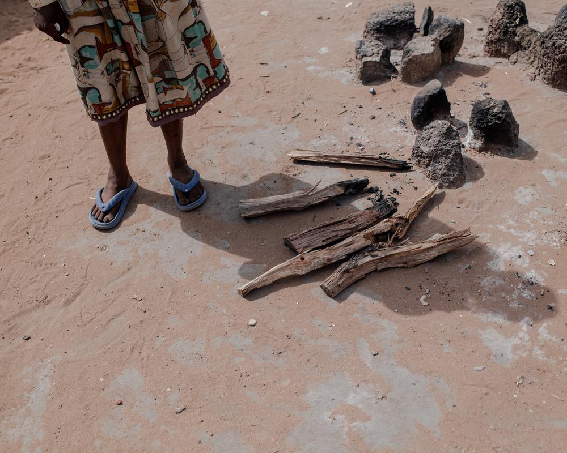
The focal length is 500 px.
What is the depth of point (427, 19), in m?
5.430
